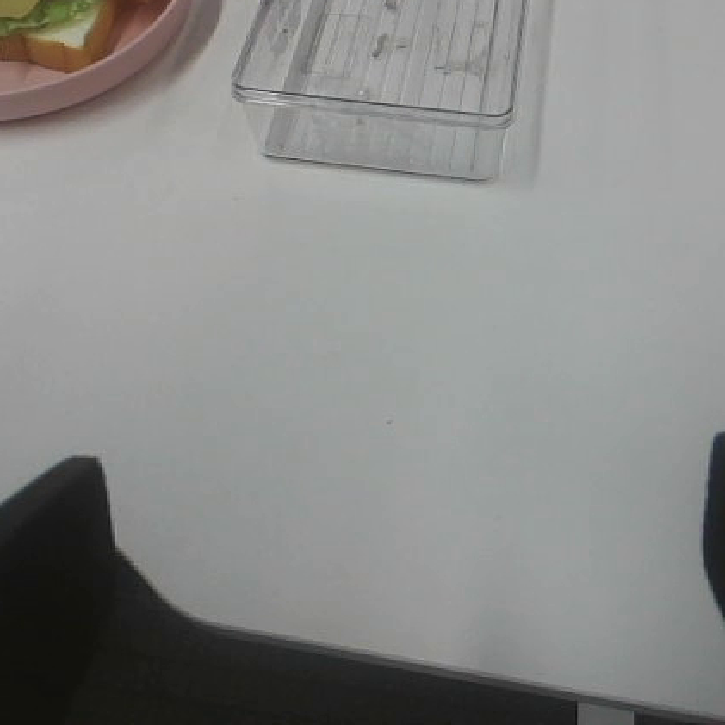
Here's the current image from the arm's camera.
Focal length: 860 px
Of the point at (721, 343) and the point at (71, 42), the point at (721, 343) is lower.
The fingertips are 8.1 inches off the table.
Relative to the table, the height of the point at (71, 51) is 0.8 inches.
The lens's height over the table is 12.7 inches.
